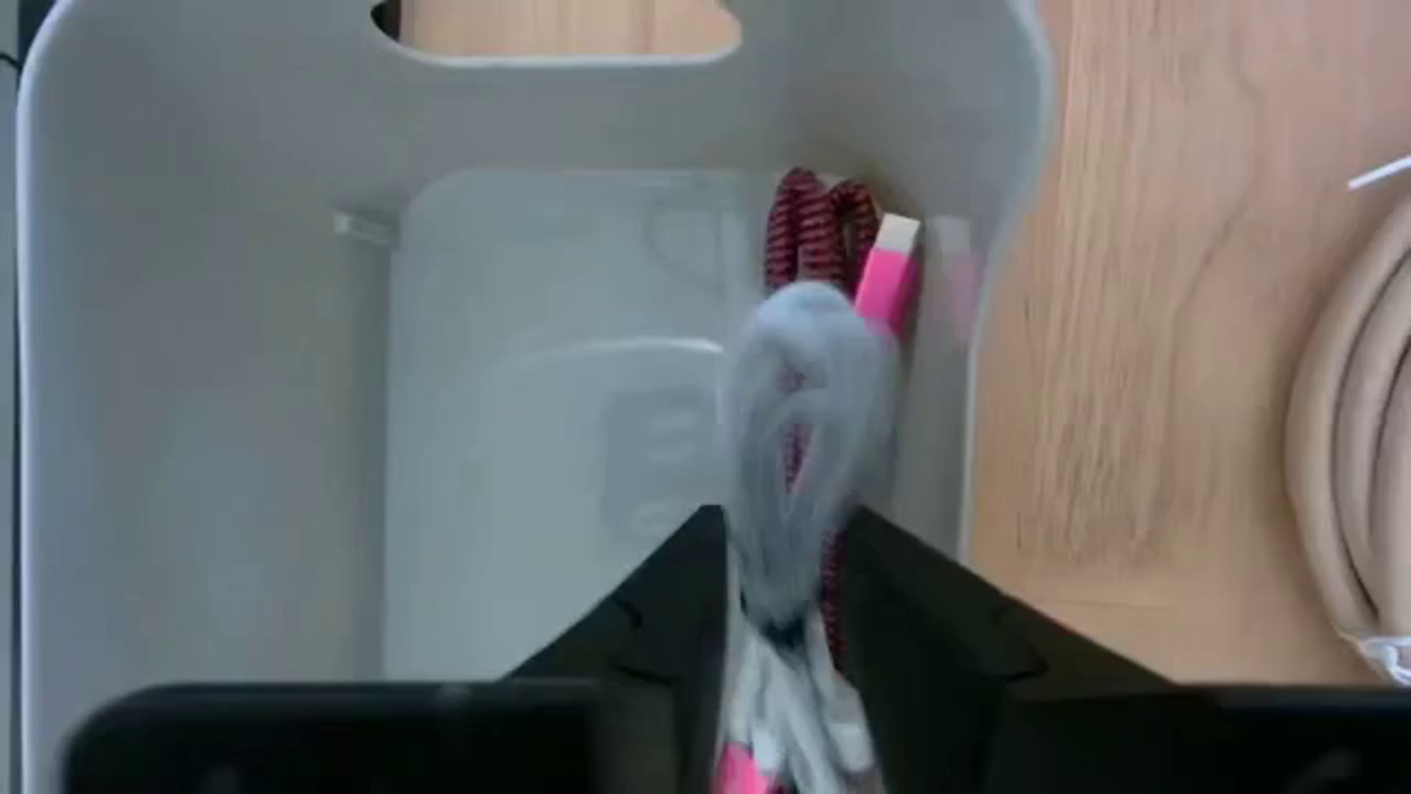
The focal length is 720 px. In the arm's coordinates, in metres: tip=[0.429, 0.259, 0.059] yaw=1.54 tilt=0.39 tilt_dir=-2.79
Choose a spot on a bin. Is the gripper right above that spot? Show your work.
Bin: at (265, 331)
Where the gripper would land: (793, 491)
Gap right in the image ≈ -0.101 m
Gap up in the image ≈ 0.034 m
Image right, in the arm's axes = (cos(yaw), sin(yaw)) = (cos(1.54), sin(1.54)) = (0.031, 1.000)
Image up, in the arm's axes = (-sin(yaw), cos(yaw)) = (-1.000, 0.031)
Move = gap right × image right + gap up × image up = -0.101 × (0.031, 1.000) + 0.034 × (-1.000, 0.031) = (-0.037, -0.100) m
New position = tip + move = (0.429, 0.259) + (-0.037, -0.100) = (0.392, 0.159) m
Distance to move = √((-0.037)² + (-0.100)²) = 0.107 m
Lined up (within 0.02 m)? 0.107 ≥ 0.02, so no
